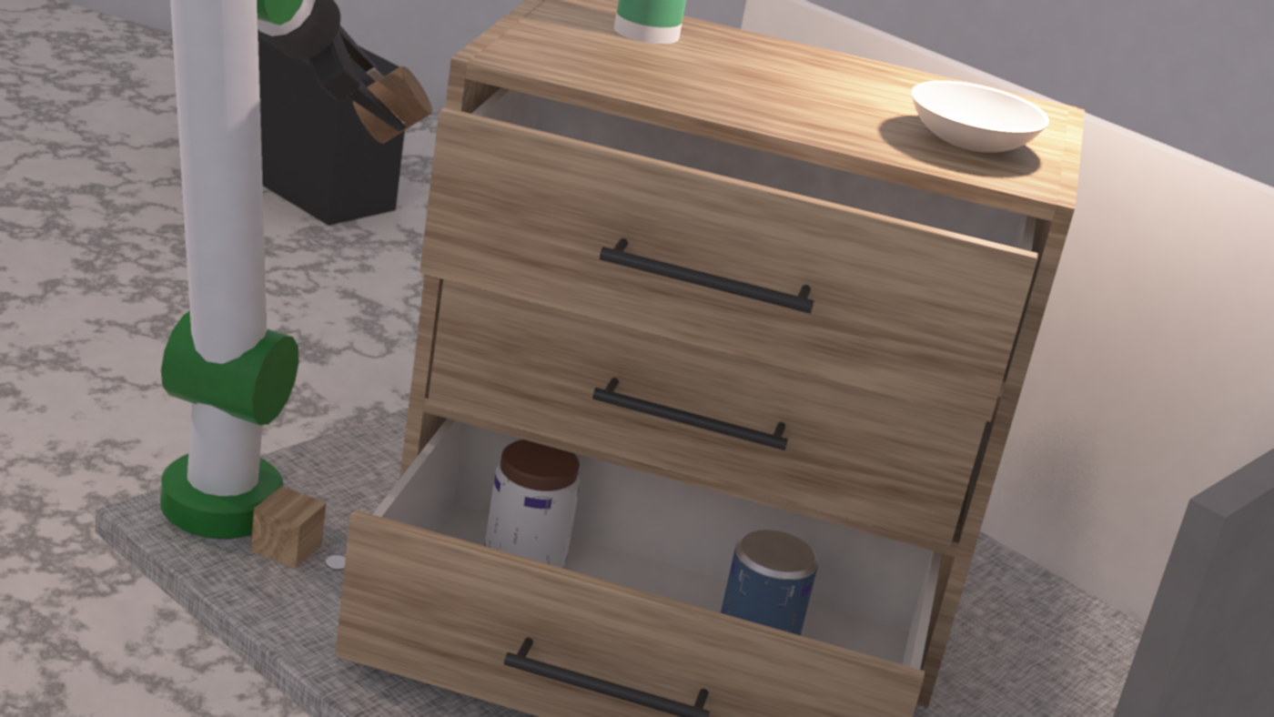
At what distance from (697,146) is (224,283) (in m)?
0.446

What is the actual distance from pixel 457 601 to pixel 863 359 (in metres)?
0.384

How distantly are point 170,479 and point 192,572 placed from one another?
0.108 meters

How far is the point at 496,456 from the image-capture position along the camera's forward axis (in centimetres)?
174.5

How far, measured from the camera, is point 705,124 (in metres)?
1.466

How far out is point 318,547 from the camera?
5.594 feet

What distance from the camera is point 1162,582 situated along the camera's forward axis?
92.8cm

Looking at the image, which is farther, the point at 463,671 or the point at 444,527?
the point at 444,527

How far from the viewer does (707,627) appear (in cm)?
143.5

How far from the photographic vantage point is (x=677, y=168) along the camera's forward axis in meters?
1.402

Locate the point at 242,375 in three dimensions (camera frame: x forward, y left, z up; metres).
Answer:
(1.618, 0.351, -0.015)

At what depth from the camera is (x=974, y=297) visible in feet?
4.535

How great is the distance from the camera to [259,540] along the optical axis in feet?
5.487

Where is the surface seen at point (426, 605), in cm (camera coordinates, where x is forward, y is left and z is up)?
(149.4, 17.3, -20.3)

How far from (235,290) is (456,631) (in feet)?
1.169

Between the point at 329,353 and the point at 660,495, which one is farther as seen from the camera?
the point at 329,353

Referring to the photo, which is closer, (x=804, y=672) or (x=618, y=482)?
(x=804, y=672)
